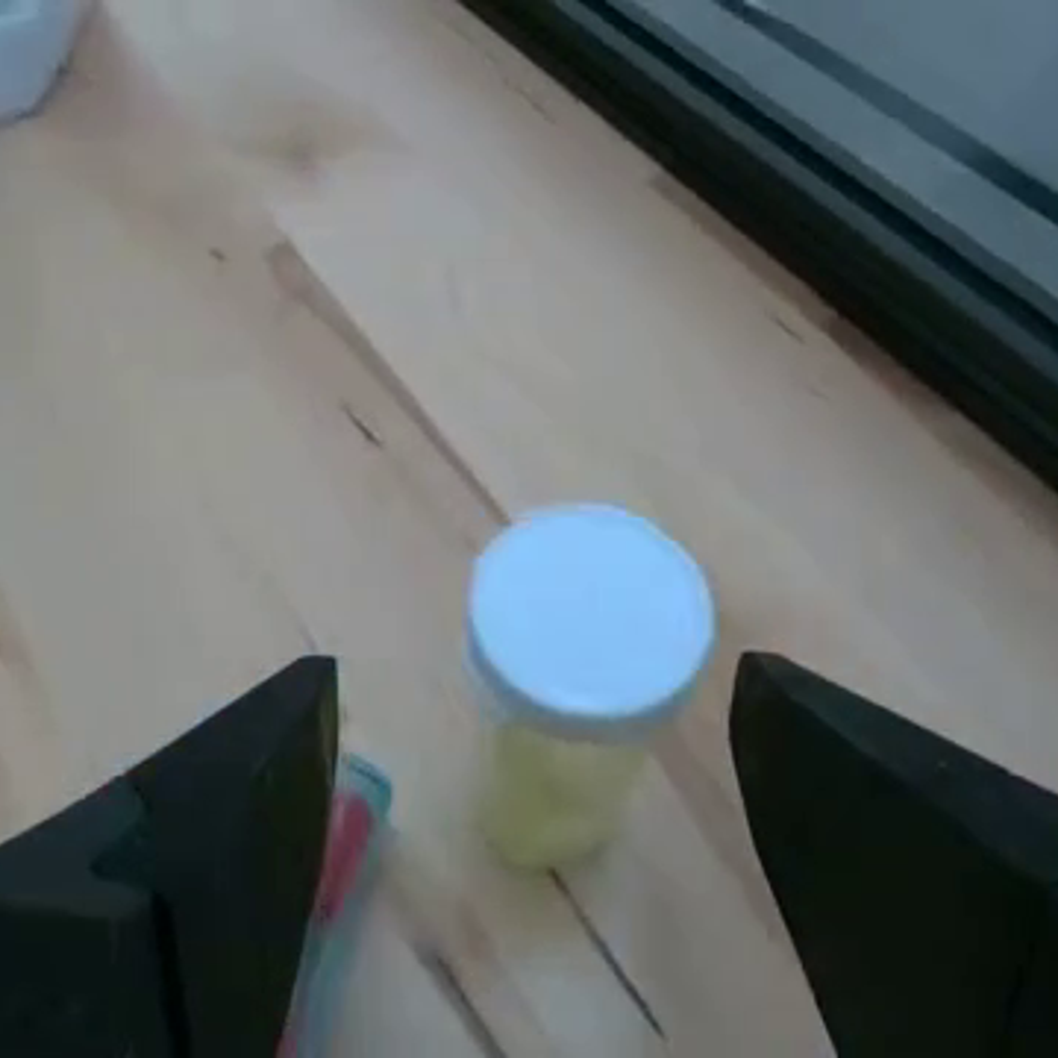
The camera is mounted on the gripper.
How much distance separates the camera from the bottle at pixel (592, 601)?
10 cm
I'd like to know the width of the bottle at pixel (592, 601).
2 cm
